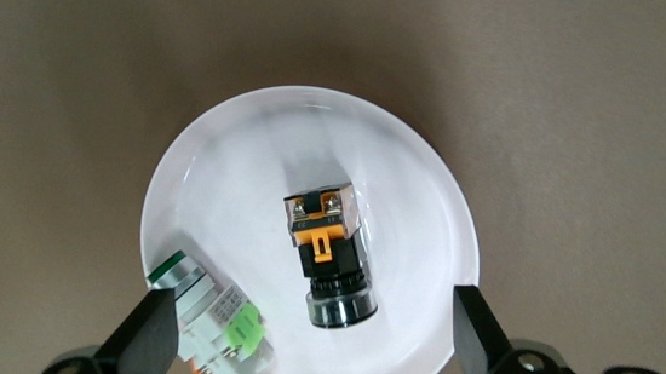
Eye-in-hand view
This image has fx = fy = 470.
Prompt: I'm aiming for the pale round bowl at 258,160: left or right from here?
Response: left

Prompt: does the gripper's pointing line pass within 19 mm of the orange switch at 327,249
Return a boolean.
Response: True

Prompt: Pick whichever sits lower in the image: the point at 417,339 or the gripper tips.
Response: The point at 417,339

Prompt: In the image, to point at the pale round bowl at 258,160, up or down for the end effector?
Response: up

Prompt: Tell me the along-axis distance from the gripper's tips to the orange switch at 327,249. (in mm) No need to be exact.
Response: 62

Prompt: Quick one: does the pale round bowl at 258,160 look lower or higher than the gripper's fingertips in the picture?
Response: Higher

